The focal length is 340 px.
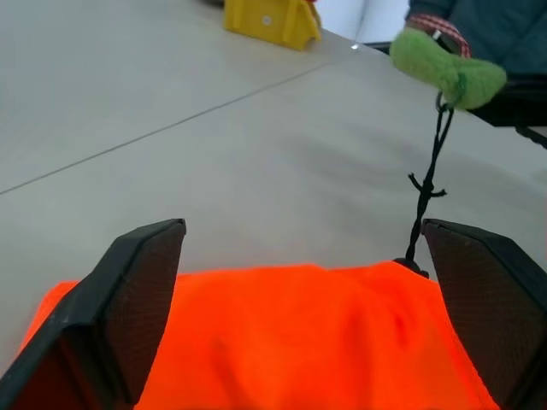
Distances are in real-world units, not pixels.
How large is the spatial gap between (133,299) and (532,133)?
0.280 meters

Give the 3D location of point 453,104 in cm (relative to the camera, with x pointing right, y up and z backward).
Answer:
(10.6, 6.0, -19.7)

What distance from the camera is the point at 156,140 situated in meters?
0.307

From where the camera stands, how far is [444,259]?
0.296ft

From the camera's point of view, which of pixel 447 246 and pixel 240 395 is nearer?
pixel 447 246

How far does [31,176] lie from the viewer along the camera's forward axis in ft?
0.795

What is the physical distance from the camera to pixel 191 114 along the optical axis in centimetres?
35.6

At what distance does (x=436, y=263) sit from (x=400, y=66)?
0.521 ft

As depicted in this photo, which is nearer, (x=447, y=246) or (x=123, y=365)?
(x=123, y=365)

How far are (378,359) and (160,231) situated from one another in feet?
0.439

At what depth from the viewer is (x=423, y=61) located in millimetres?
198

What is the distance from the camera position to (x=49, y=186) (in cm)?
23.9

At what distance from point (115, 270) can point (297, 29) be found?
59.4 cm

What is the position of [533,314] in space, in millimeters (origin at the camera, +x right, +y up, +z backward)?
(47, -20, -60)

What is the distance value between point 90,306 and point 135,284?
0.034ft

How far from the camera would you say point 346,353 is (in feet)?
0.550

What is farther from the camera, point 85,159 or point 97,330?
point 85,159

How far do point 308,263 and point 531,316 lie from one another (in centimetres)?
16.4

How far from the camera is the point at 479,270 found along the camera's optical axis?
0.075m

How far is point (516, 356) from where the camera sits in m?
0.064

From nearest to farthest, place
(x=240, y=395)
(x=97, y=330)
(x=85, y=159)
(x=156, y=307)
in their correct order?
(x=97, y=330) < (x=156, y=307) < (x=240, y=395) < (x=85, y=159)

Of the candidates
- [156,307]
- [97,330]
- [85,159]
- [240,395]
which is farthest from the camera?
[85,159]

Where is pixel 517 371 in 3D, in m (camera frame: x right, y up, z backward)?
(0.047, -0.032, -0.064)
